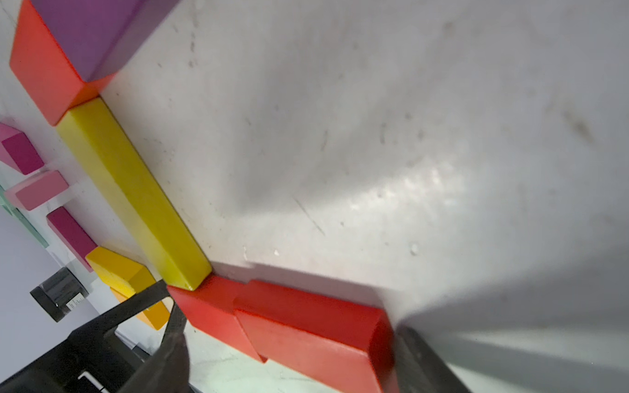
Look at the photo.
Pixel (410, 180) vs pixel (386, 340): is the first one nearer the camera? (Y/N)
Y
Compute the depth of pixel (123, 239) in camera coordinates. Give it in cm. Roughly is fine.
approx. 22 centimetres
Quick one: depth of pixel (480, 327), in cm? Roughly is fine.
approx. 8 centimetres
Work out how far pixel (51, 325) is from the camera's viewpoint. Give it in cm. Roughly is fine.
approx. 65 centimetres
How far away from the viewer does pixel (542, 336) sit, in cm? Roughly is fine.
approx. 8 centimetres
